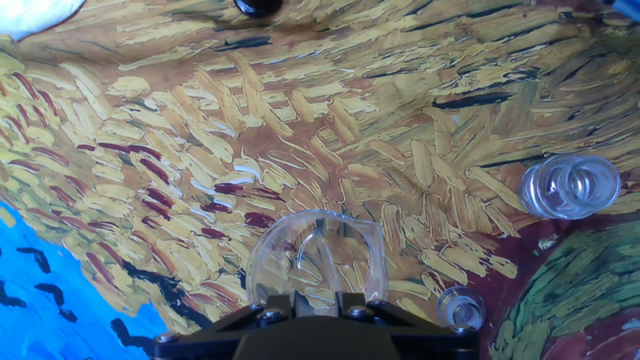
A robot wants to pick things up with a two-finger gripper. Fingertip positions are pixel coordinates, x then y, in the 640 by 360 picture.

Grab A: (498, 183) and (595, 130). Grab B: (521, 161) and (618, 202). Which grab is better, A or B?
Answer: B

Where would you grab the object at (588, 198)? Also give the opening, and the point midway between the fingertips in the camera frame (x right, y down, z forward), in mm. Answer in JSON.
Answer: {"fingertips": [[556, 143], [575, 235]], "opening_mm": 66, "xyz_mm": [171, 9, 320]}

